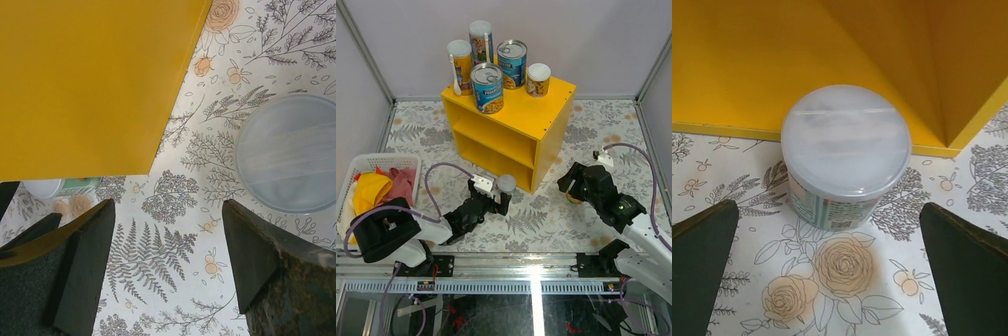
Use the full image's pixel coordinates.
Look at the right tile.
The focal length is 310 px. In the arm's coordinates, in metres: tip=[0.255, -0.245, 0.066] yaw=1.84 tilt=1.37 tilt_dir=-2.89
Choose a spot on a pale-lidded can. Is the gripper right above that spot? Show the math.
Pale-lidded can: pixel (845, 157)
Going straight down, the gripper lands at: (815, 242)
Gap right in the picture ≈ 0.009 m
Gap up in the picture ≈ 0.025 m
Picture right, in the arm's axes = (cos(yaw), sin(yaw)) = (cos(1.84), sin(1.84)) = (-0.266, 0.964)
Picture up, in the arm's axes = (-sin(yaw), cos(yaw)) = (-0.964, -0.266)
Move = gap right × picture right + gap up × picture up = 0.009 × (-0.266, 0.964) + 0.025 × (-0.964, -0.266) = (-0.026, 0.002) m
Goal = tip + move = (0.255, -0.245) + (-0.026, 0.002) = (0.229, -0.243) m
Distance to move = √((-0.026)² + 0.002²) = 0.026 m
Lined up (within 0.02 m)? 0.026 ≥ 0.02, so no
